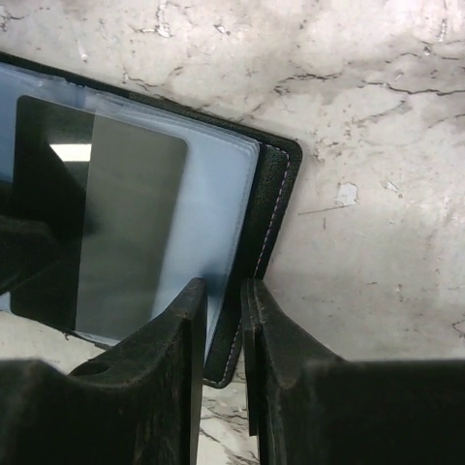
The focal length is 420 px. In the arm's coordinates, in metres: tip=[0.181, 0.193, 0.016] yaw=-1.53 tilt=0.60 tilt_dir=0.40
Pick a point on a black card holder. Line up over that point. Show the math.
Black card holder: pixel (280, 152)
Spot straight below the gripper: (226, 285)
Gap right in the picture ≈ 0.018 m
Gap up in the picture ≈ 0.047 m
Picture right, in the arm's axes = (cos(yaw), sin(yaw)) = (cos(-1.53), sin(-1.53)) = (0.041, -0.999)
Picture up, in the arm's axes = (-sin(yaw), cos(yaw)) = (0.999, 0.041)
Move = gap right * picture right + gap up * picture up = 0.018 * (0.041, -0.999) + 0.047 * (0.999, 0.041) = (0.048, -0.016) m
Goal = tip + move = (0.181, 0.193) + (0.048, -0.016) = (0.229, 0.177) m
Distance to move = sqrt(0.048^2 + (-0.016)^2) = 0.051 m
Lined up already (within 0.02 m)? 0.051 >= 0.02, so no
